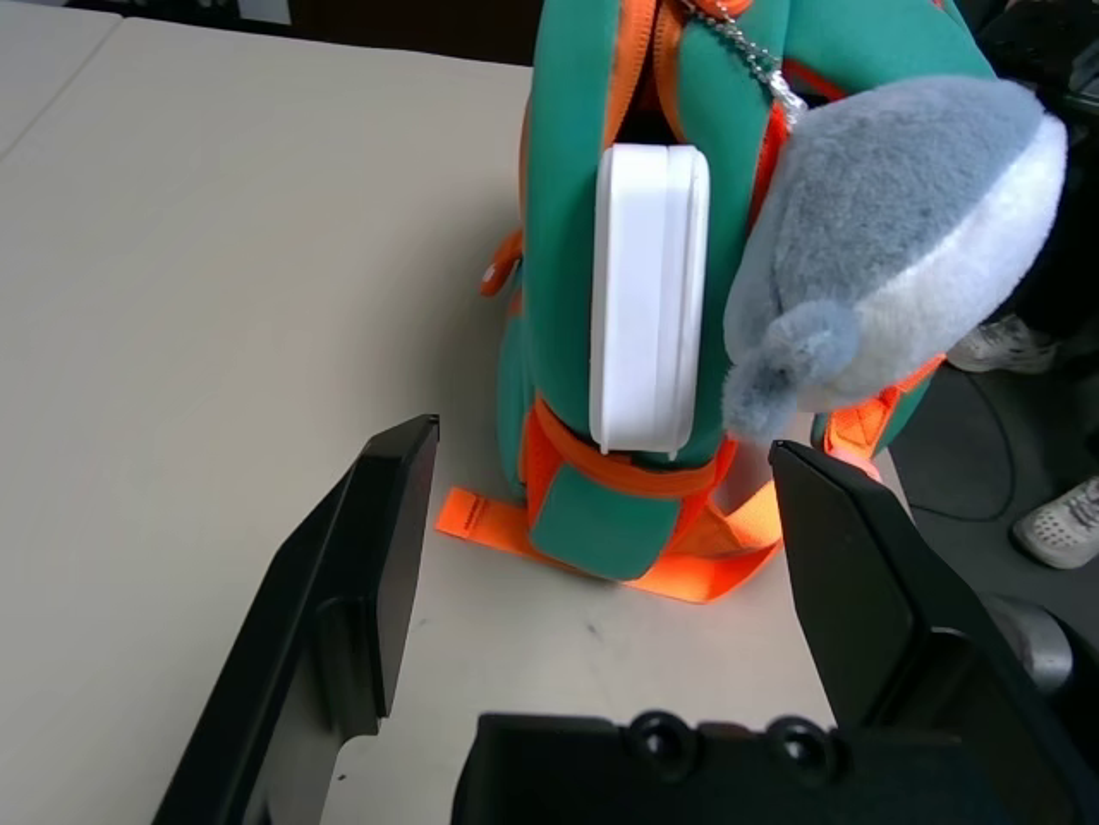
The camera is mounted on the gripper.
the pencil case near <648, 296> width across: 0.029 m
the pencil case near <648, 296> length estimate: 0.085 m
